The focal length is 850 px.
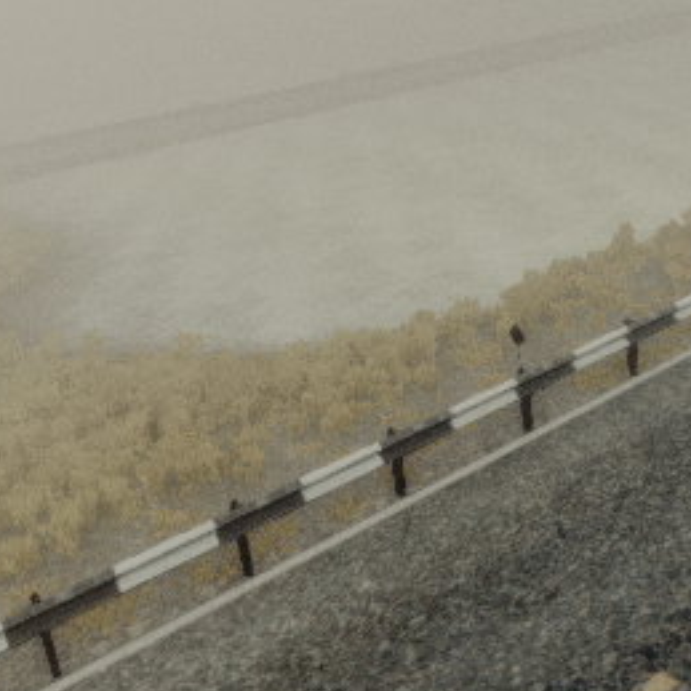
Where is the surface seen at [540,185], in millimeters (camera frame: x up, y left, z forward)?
(4790, -5734, 24298)

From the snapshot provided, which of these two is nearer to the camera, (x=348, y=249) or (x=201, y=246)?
(x=348, y=249)

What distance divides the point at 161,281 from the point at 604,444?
12900mm

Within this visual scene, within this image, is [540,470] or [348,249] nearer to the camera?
[540,470]

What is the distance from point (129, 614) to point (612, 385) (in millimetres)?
6738

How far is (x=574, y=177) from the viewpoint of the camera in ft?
80.6

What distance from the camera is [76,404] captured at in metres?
14.2

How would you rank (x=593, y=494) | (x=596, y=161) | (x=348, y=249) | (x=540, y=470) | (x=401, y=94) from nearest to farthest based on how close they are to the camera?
(x=593, y=494) → (x=540, y=470) → (x=348, y=249) → (x=596, y=161) → (x=401, y=94)

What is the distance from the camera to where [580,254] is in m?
18.5

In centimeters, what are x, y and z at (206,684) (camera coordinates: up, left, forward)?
(-288, 120, 834)

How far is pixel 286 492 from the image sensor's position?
31.0ft

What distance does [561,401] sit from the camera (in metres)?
12.0

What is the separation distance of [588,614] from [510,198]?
55.3 ft

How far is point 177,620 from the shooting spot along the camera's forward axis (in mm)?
9251

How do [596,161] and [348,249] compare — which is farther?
[596,161]

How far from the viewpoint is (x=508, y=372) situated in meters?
13.0

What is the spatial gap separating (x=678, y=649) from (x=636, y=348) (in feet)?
17.2

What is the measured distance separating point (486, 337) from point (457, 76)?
3385 cm

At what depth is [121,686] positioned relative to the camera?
8550 millimetres

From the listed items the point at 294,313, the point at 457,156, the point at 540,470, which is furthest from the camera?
the point at 457,156

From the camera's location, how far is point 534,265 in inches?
722

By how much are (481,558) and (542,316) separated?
653 cm
